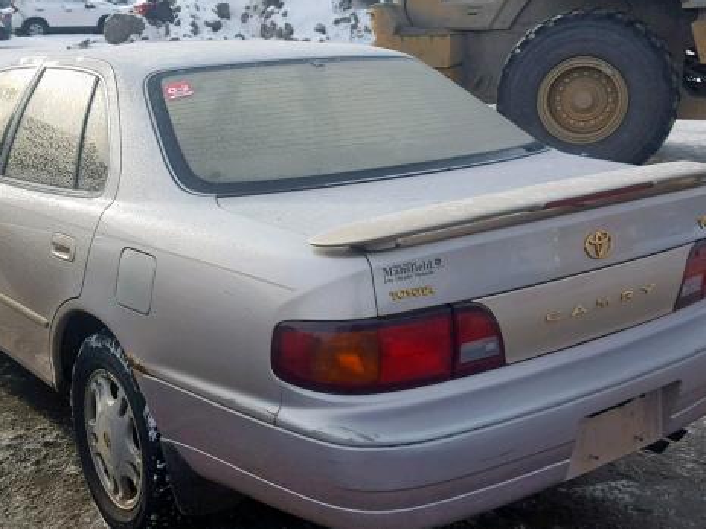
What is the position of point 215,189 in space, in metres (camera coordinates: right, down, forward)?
(-0.41, -0.22, 2.68)

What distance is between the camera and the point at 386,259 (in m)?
2.17

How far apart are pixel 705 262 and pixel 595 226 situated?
0.57m

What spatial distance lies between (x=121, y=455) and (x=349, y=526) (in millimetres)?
973

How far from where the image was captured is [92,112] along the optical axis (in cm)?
311

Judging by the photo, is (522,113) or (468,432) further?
(522,113)

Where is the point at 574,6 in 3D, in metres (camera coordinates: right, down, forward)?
(1.98, -2.31, 8.09)

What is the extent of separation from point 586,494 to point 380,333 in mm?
1383

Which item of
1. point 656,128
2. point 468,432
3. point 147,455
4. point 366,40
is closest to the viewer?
point 468,432

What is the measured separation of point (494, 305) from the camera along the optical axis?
2.29 m

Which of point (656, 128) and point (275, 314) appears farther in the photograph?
point (656, 128)

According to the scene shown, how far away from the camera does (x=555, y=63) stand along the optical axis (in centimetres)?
750

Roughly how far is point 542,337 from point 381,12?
682cm

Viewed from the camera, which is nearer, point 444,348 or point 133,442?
point 444,348

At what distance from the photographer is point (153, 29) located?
22.4 meters

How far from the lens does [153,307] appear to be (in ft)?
8.29

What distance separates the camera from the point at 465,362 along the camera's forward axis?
227 cm

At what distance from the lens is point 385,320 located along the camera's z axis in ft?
7.12

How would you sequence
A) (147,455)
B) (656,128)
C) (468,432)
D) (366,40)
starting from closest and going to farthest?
(468,432), (147,455), (656,128), (366,40)

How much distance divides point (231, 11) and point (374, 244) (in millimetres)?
21314

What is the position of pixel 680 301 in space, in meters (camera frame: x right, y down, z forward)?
(0.99, 0.11, 2.77)

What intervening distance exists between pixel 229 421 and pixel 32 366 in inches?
52.8

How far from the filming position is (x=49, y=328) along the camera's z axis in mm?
3087
